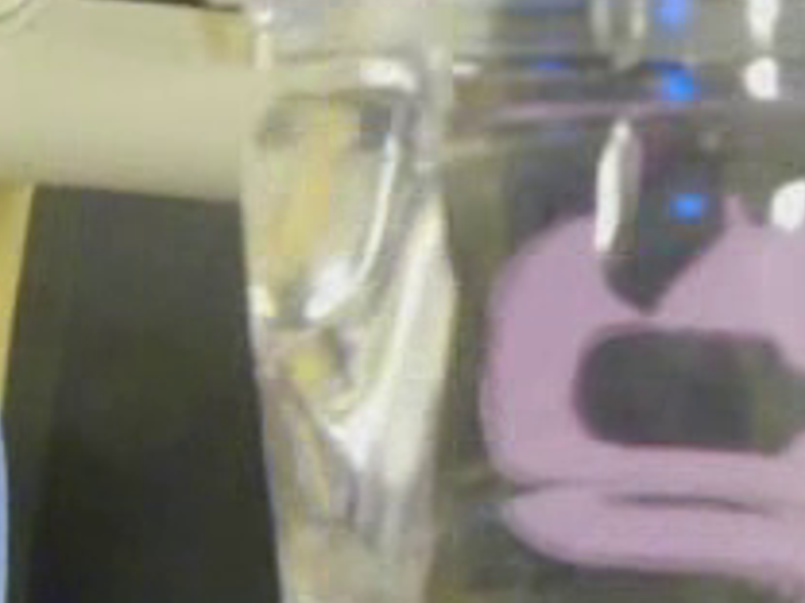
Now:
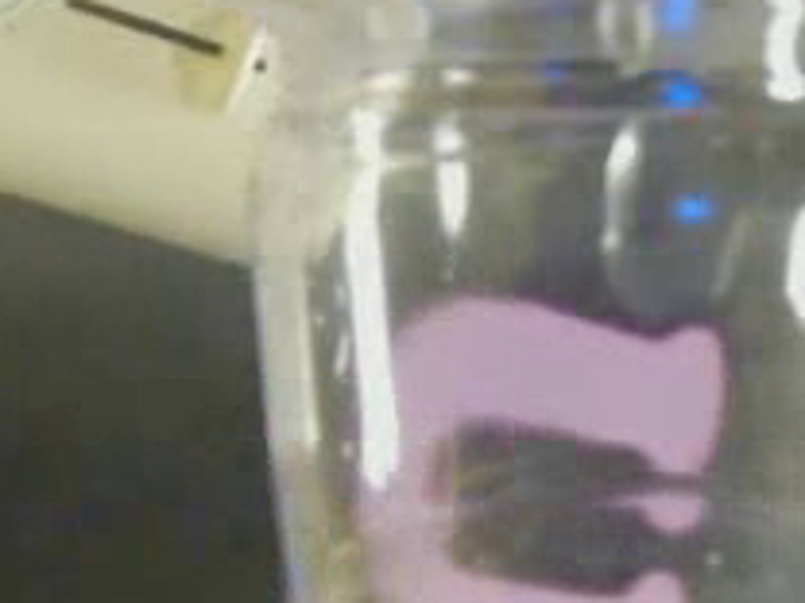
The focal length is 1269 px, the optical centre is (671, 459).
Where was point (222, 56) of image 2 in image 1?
[240, 18]
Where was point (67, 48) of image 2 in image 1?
[99, 33]
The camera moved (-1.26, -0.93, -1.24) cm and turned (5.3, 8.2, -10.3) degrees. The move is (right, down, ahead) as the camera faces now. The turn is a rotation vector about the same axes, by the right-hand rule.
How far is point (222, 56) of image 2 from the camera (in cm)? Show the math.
Match in image 1: (240, 18)
Lens distortion: too large to triangulate
Depth ≈ 36.4 cm
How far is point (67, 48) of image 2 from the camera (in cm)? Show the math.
Match in image 1: (99, 33)
Lens distortion: too large to triangulate
Depth ≈ 34.4 cm
